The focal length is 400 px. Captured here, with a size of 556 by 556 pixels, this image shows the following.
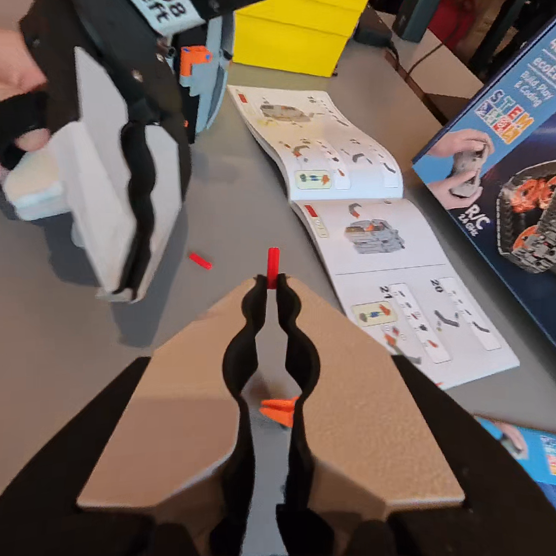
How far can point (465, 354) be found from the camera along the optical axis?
290mm

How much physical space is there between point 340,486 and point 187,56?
0.312 meters

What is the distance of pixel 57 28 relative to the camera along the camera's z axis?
0.169 metres

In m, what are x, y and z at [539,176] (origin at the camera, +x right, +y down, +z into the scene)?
(0.203, -0.076, 0.317)

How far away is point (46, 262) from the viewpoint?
247mm

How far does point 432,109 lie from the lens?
57.4 cm

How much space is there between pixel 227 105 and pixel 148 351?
291 millimetres

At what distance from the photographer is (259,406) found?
8.80 inches

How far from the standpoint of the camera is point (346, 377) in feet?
0.287

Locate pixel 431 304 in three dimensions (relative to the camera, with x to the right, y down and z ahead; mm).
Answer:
(122, 23, 313)

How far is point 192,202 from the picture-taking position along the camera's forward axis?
31.7 centimetres

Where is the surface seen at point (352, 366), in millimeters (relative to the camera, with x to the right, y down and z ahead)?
(17, 21, 91)

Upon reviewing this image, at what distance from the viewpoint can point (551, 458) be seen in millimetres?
246

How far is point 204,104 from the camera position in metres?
0.338
